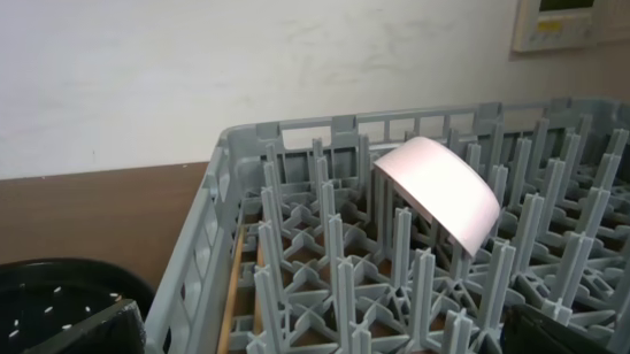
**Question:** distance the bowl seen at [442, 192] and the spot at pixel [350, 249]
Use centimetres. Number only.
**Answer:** 12.8

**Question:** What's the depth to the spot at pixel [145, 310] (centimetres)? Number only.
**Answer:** 33.1

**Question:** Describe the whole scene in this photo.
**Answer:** A large grey plastic rack with rows of upright pegs stands on a brown surface in front of a pale wall, with a curved white dish tilted on the pegs. A round black item with light specks is at the lower left, and a pale panel is mounted on the wall at the upper right. Dark parts that look like gripper fingers show at the bottom corners.

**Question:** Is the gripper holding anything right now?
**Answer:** No, the gripper does not appear to be holding anything.

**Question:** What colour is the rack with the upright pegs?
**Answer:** Grey

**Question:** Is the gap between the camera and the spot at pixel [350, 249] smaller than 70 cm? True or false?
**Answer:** true

